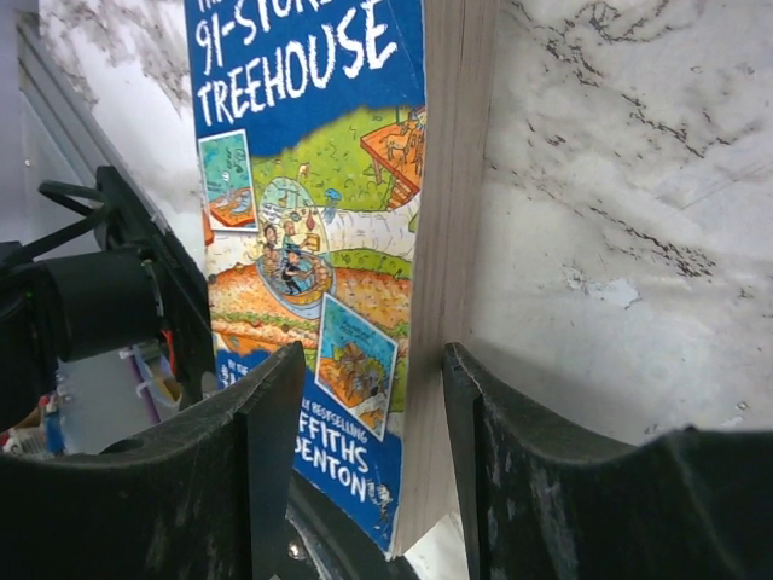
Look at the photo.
Q: Please check if the fingers are aligned to the book at [315, 133] within 2.2 centimeters. Format: JSON
A: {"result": false}
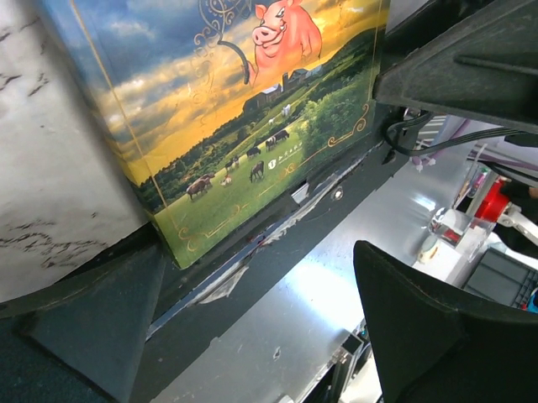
Q: Please check if the fingers are aligned to the book at [223, 98] within 2.7 centimeters. Format: JSON
A: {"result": false}
